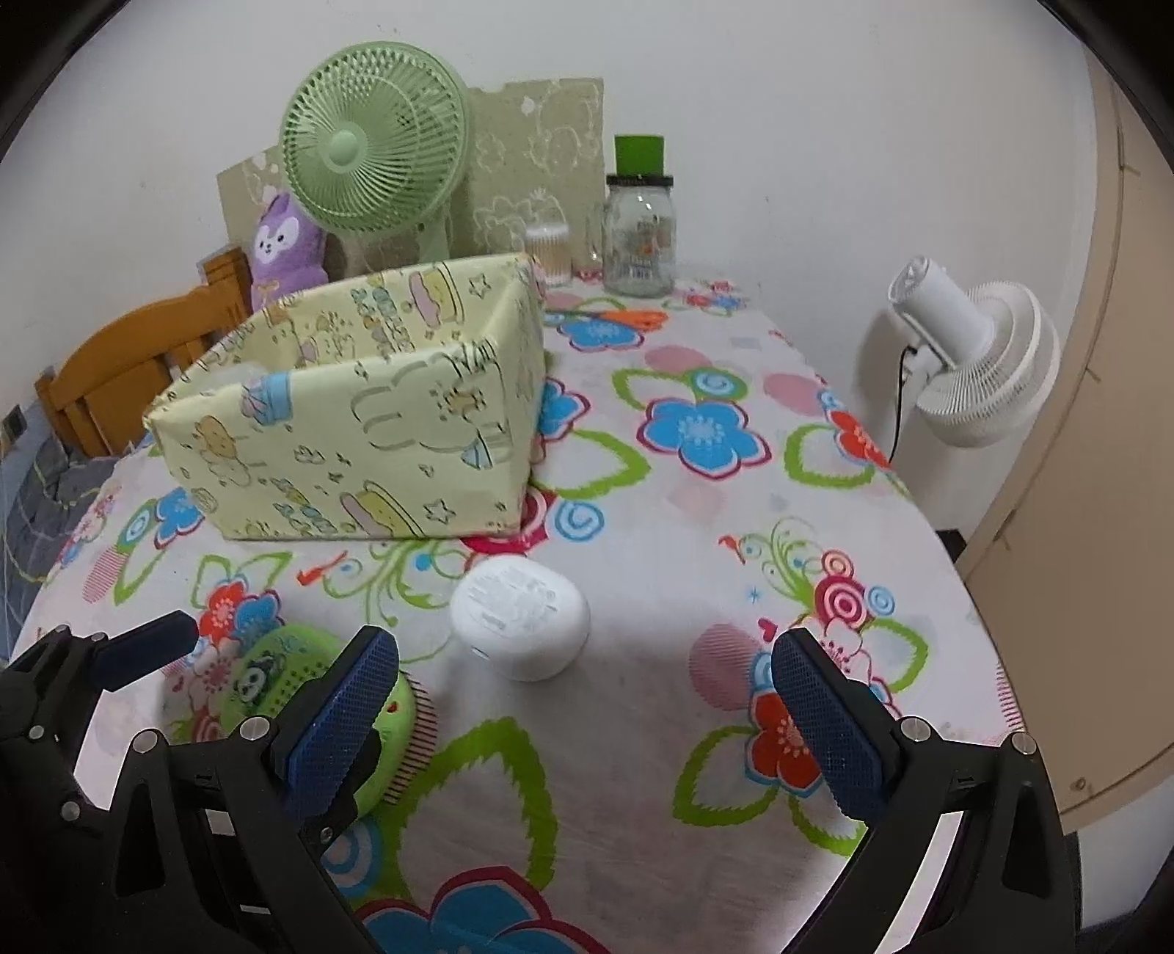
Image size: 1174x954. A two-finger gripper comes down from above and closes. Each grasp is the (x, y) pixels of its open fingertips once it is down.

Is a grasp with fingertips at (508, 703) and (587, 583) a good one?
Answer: Yes

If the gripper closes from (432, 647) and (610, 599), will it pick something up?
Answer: Yes

